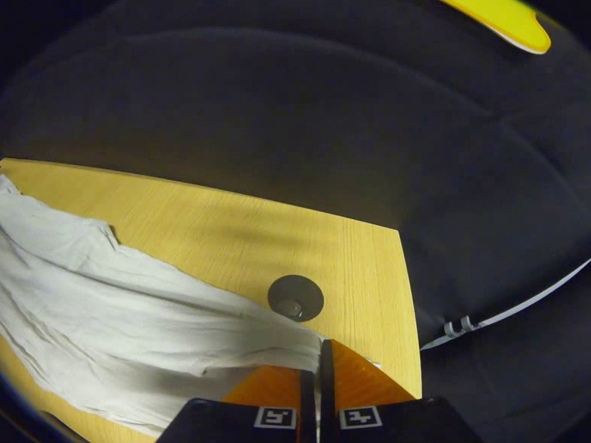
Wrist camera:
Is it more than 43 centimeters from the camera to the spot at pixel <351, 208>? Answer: No.
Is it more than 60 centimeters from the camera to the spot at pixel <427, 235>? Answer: No.
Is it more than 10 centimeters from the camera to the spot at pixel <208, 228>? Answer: Yes.
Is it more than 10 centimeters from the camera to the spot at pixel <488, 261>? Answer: Yes.
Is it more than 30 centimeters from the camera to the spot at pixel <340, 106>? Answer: No.
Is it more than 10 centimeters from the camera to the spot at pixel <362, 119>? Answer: Yes.
